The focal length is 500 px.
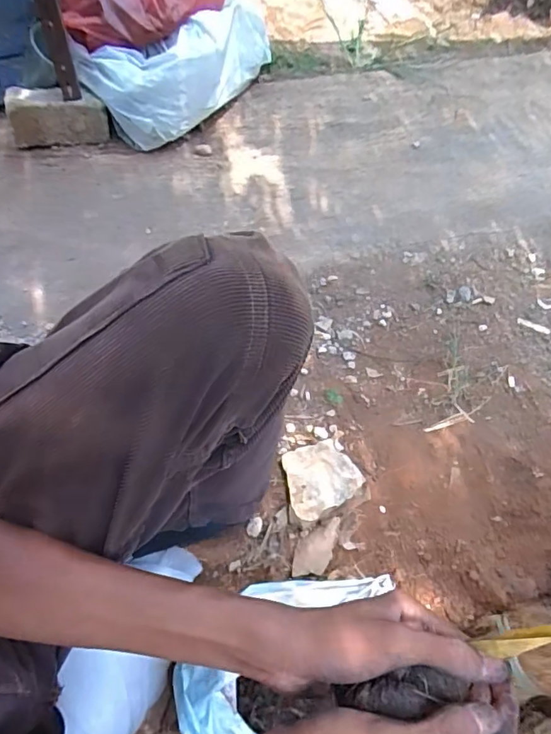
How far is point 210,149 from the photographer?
3.766ft

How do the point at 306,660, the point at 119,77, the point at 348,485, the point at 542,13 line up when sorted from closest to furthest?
the point at 306,660, the point at 348,485, the point at 119,77, the point at 542,13

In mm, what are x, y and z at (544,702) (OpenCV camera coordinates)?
(326, 410, 609)

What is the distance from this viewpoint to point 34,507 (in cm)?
35.0

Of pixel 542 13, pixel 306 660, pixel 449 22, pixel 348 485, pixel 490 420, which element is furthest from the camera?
pixel 542 13

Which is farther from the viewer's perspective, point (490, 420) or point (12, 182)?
point (12, 182)

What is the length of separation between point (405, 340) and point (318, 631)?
71.8 cm

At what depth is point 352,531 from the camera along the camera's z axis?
733mm

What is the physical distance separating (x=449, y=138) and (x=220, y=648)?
4.254 feet

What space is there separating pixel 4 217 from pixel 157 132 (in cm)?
36.8

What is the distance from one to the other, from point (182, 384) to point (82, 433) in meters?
0.082

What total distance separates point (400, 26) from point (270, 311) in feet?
5.545

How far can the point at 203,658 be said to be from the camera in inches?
12.25

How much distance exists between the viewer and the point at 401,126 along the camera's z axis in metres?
1.284

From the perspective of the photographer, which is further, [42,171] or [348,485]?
[42,171]

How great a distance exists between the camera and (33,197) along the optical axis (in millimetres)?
1031

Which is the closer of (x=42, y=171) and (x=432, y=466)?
(x=432, y=466)

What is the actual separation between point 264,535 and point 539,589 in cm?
40.2

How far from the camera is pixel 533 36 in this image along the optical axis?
1692mm

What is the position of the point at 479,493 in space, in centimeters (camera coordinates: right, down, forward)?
(31.8, 20.2, 80.2)

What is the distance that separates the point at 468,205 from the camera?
114.8 centimetres

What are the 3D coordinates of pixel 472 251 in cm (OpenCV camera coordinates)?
(39.9, -23.0, 108.0)

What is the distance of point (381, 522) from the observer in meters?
0.757
